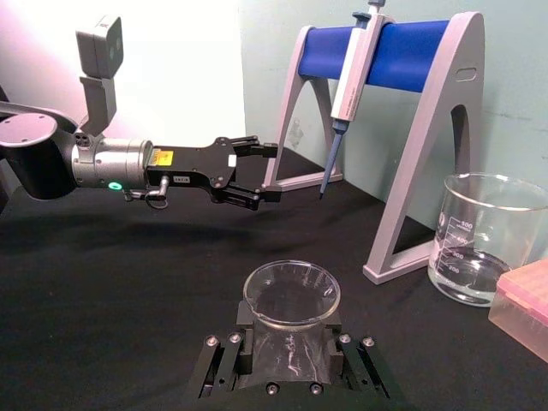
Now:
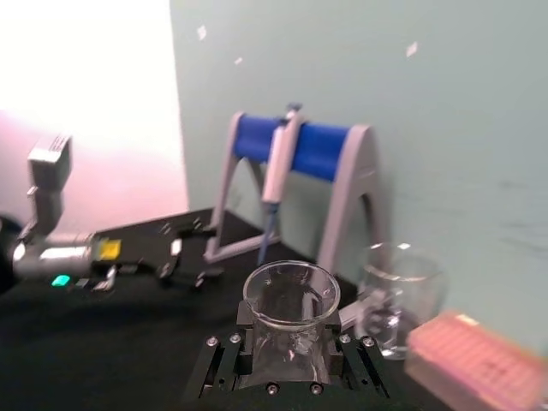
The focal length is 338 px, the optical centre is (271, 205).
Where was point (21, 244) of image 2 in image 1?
[75, 146]
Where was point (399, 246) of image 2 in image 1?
[493, 177]
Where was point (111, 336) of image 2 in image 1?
[165, 252]
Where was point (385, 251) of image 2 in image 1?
[474, 182]
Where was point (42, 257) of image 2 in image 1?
[96, 159]
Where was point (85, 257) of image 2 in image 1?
[138, 162]
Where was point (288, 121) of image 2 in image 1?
[368, 18]
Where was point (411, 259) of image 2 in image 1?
[508, 192]
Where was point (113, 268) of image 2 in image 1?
[166, 178]
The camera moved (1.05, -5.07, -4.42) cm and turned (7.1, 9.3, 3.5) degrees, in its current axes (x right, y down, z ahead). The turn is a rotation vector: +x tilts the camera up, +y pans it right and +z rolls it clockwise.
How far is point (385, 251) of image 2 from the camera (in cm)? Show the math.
Same point in image 1: (474, 182)
Lens distortion: small
Without the rotation = (474, 182) rotated by (-7.1, -9.3, -3.5) degrees = (405, 214)
Parallax in y = 214 - 251 = -37 px
Pixels from centre = 214 - 205 = 9 px
Depth = (focal length * move down - pixels from centre * move ahead) / parallax = (338 * (-5.07) - 9 * (-4.42)) / (-37) = (-1713.66 - (-39.78)) / (-37) = -1673.88 / (-37) = 45.2 cm
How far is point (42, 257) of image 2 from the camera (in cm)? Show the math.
Same point in image 1: (96, 159)
Lens distortion: small
Without the rotation = (96, 159) rotated by (-7.1, -9.3, -3.5) degrees = (20, 212)
Parallax in y = 212 - 257 = -45 px
Pixels from centre = 212 - 205 = 7 px
Depth = (focal length * move down - pixels from centre * move ahead) / parallax = (338 * (-5.07) - 7 * (-4.42)) / (-45) = (-1713.66 - (-30.94)) / (-45) = -1682.72 / (-45) = 37.4 cm
